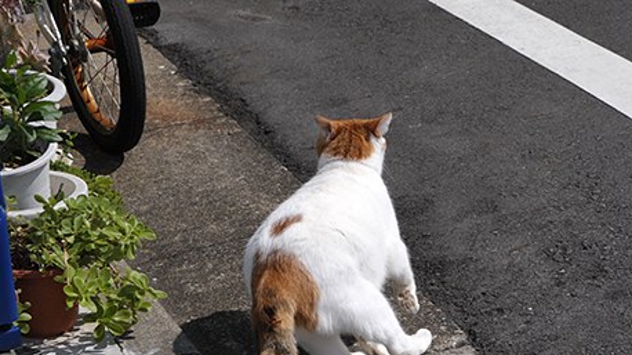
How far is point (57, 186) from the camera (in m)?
5.477
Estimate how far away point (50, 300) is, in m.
4.895
